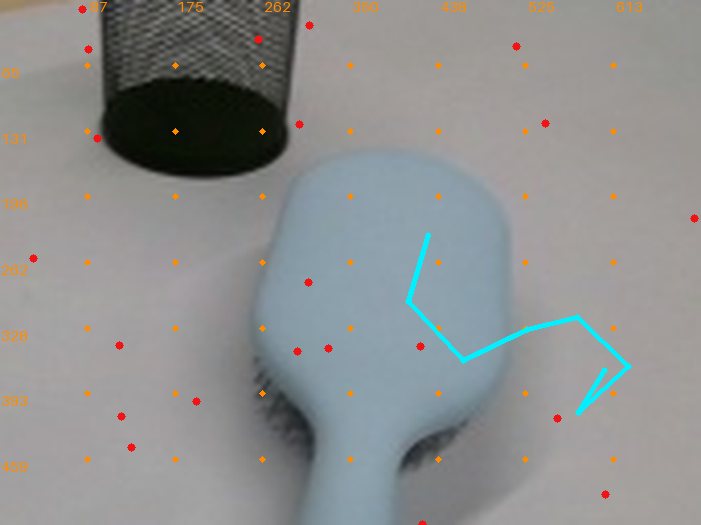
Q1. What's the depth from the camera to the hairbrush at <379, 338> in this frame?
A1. 0.237 m.

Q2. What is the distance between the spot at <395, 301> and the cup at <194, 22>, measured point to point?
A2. 0.143 m.

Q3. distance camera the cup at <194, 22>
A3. 0.324 m.

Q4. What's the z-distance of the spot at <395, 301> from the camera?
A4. 0.247 m.

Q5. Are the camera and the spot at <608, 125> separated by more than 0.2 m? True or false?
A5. True.

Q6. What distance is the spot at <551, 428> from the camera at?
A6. 0.273 m.

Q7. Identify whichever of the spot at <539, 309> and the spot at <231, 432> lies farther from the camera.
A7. The spot at <539, 309>.

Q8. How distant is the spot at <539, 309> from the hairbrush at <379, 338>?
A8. 0.103 m.

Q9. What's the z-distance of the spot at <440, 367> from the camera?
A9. 0.234 m.

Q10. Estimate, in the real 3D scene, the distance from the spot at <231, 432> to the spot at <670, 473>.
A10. 0.126 m.

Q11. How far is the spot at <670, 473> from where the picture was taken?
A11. 0.267 m.

